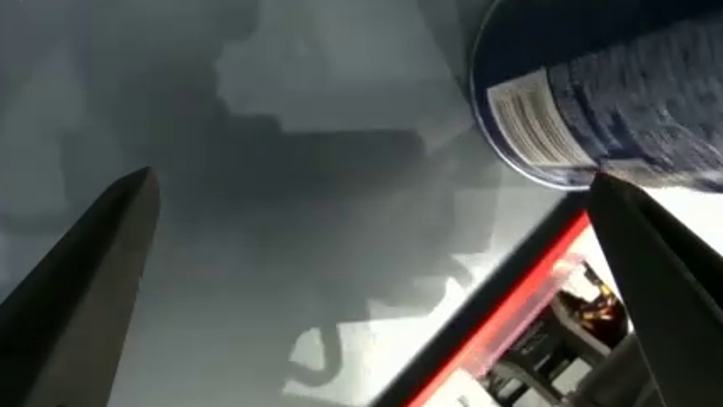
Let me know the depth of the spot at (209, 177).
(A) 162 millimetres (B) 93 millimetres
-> (A) 162 millimetres
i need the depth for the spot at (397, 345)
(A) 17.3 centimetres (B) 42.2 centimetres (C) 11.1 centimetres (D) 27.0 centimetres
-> (A) 17.3 centimetres
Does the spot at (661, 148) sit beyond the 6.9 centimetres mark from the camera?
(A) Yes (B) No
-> (A) Yes
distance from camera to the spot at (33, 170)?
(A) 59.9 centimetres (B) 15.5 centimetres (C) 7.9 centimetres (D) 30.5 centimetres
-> (B) 15.5 centimetres
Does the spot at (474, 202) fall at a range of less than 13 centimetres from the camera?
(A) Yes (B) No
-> (B) No
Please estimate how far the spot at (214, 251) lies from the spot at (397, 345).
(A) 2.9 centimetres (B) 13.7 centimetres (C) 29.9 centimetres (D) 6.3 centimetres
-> (D) 6.3 centimetres
